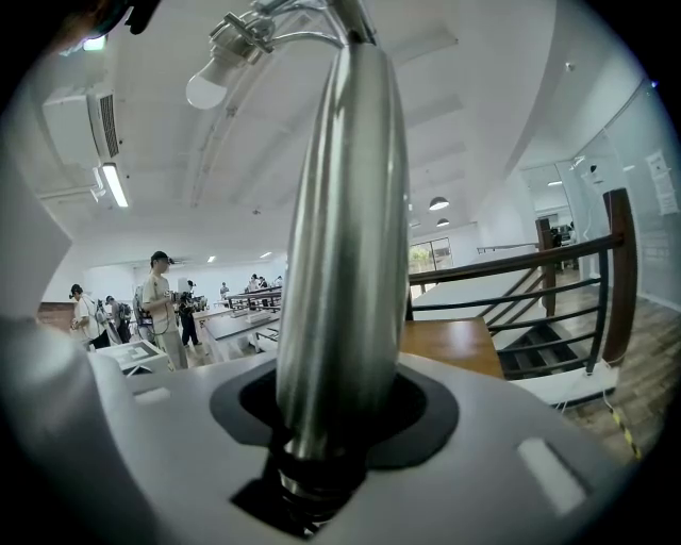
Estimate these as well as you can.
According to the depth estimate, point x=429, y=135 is 2.5 meters from the camera.
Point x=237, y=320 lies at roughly 1.7 meters from the camera.
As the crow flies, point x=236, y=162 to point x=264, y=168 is 0.6 meters.
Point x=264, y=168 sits 2.9 meters from the camera.
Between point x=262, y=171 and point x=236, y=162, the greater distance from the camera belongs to point x=262, y=171.
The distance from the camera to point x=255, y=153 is 2.5 meters.
